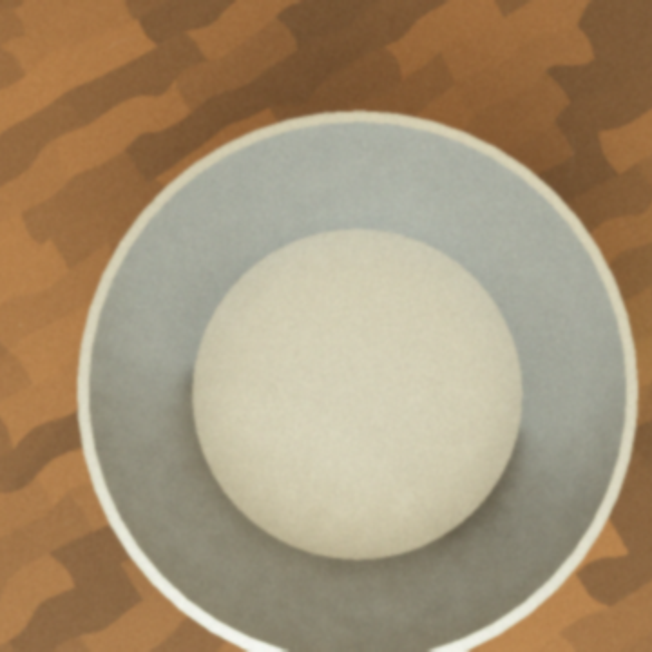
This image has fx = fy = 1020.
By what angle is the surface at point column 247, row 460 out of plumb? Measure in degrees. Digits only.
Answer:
90
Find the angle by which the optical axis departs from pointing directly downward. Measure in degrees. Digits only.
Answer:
6
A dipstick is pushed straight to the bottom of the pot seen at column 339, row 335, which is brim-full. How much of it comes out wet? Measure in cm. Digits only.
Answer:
8.5
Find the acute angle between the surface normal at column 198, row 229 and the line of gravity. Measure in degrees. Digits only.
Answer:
73
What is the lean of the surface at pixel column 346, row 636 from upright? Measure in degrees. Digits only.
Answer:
13
